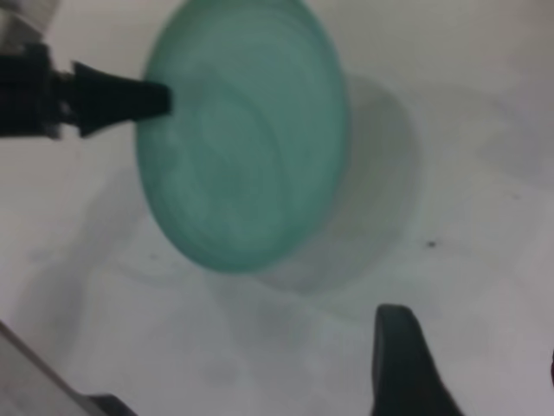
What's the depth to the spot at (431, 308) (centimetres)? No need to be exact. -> About 37 centimetres from the camera.
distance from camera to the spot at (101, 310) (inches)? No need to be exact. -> About 22 inches.
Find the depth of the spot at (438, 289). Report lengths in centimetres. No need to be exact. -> Approximately 37 centimetres.
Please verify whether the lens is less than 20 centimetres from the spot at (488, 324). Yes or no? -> No.
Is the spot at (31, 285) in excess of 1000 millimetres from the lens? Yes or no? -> No.
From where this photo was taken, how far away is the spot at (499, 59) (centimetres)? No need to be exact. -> 40 centimetres from the camera.
